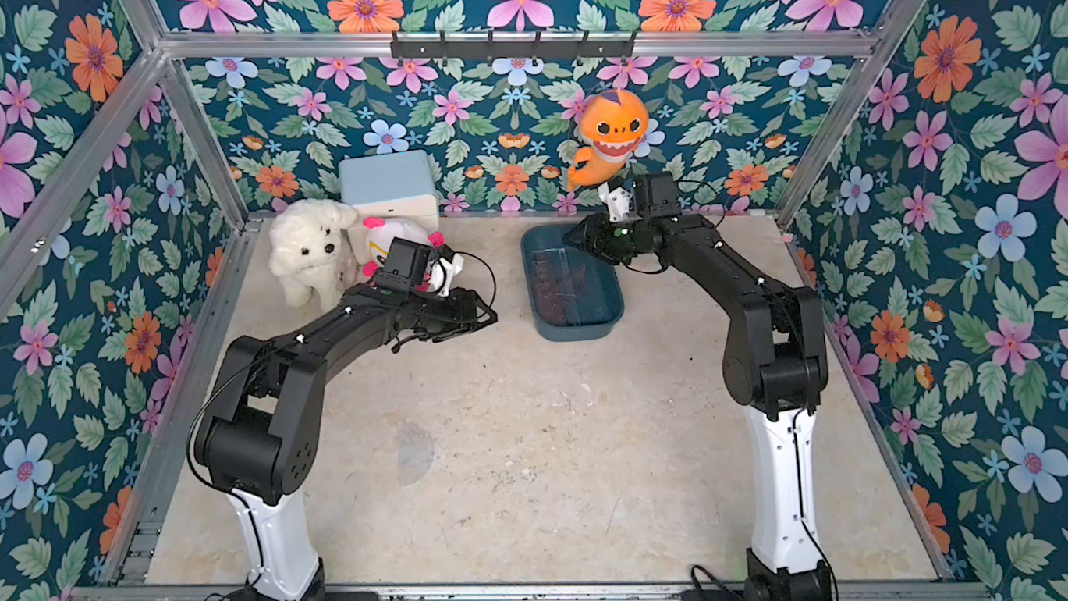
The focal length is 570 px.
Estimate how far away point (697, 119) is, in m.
1.095
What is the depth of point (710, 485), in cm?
86.9
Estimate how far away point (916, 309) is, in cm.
90.8
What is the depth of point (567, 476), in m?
0.879
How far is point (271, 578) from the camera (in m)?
0.612
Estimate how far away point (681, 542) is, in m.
0.822
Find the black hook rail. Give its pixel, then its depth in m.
(537, 49), 0.939 m
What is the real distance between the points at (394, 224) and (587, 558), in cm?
59.2
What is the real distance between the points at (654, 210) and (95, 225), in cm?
83.4
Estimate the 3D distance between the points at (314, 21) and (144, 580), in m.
0.872
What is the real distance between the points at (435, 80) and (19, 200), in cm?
63.7
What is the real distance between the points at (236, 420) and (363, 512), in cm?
40.5
